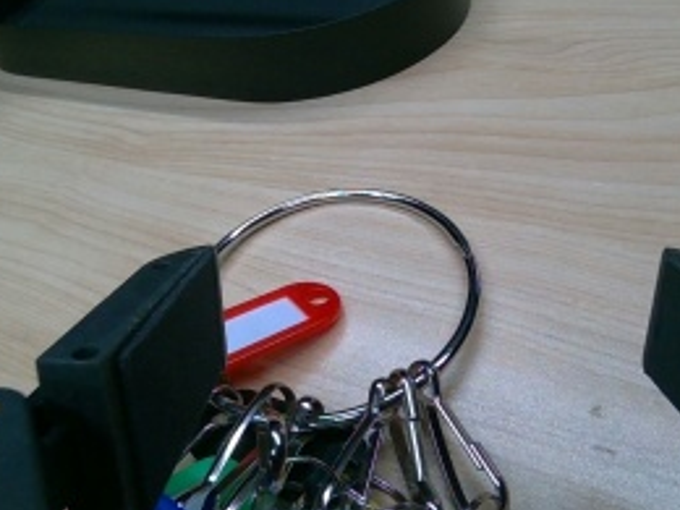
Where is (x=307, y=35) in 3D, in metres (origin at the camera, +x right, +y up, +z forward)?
(-0.012, 0.083, 0.217)

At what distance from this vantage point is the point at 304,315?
153 mm

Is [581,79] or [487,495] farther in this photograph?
[581,79]

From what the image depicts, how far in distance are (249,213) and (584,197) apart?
0.109 meters

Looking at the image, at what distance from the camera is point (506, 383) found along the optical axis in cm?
13.4

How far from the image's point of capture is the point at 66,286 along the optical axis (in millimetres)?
192

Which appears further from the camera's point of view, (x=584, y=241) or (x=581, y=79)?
(x=581, y=79)

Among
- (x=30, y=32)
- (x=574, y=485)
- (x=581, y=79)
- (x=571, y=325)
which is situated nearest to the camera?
(x=574, y=485)

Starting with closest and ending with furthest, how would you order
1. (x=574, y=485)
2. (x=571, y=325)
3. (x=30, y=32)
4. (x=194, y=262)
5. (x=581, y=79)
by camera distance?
(x=194, y=262) < (x=574, y=485) < (x=571, y=325) < (x=581, y=79) < (x=30, y=32)

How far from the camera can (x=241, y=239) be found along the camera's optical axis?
189 millimetres

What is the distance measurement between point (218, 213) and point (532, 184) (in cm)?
10.6

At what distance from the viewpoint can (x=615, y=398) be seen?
0.410 feet

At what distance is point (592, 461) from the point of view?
11.7 cm

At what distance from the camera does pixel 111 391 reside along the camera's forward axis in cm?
6.7

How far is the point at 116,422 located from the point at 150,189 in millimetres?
162

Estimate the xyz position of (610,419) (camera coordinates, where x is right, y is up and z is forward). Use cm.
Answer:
(6.1, -3.7, 12.2)

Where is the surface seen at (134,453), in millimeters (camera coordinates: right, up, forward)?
(-25, -24, 71)

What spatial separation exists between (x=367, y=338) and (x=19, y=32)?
0.244 m

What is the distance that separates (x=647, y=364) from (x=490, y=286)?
2.42 inches

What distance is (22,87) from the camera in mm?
298

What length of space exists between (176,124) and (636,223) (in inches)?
7.21

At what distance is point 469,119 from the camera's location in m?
0.207

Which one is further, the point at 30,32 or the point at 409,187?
the point at 30,32
